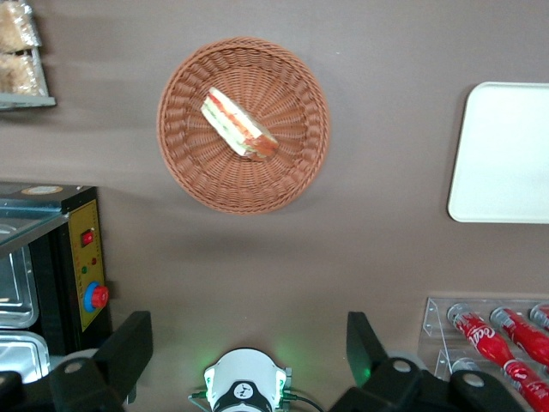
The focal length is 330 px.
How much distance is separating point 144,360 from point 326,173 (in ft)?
1.779

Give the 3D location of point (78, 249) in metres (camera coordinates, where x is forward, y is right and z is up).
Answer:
(0.573, -0.343, -0.067)

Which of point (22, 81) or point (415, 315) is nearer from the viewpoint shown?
point (22, 81)

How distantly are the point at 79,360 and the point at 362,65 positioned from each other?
0.611 metres

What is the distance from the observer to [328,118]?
0.561 metres

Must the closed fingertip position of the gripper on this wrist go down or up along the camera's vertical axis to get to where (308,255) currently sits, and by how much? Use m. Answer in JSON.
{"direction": "down", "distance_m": 0.041}

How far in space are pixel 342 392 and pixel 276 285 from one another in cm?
33.3

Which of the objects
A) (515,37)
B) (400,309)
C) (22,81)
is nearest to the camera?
(22,81)

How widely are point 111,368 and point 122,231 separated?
24.10 inches

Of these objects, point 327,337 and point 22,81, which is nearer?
point 22,81

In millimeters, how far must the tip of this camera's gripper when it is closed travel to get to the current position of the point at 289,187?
458

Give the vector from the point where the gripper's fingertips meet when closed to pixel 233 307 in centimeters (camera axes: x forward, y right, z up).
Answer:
(56.2, -8.2, -16.0)

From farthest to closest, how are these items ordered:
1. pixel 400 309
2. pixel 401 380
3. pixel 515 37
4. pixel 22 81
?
pixel 400 309, pixel 515 37, pixel 22 81, pixel 401 380

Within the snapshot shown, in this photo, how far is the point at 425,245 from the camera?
2.272 feet

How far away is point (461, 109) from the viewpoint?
0.615 metres

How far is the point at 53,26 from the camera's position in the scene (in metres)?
0.561

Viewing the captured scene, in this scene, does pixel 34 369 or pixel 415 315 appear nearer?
pixel 34 369

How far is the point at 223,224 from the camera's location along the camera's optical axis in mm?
670

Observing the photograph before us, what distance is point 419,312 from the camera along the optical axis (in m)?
0.738

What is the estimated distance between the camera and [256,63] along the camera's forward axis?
22.23 inches

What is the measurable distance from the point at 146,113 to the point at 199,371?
1.897ft

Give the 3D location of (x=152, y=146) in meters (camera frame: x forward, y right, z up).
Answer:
(0.622, -0.233, 0.120)

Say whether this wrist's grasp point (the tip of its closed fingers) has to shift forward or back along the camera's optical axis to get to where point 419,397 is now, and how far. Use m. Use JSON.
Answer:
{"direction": "back", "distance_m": 0.067}

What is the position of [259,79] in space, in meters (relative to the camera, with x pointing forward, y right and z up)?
(0.578, -0.030, 0.228)

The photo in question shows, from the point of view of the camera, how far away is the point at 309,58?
1.917 ft

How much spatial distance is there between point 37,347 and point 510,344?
3.086 ft

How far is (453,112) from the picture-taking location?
0.616 meters
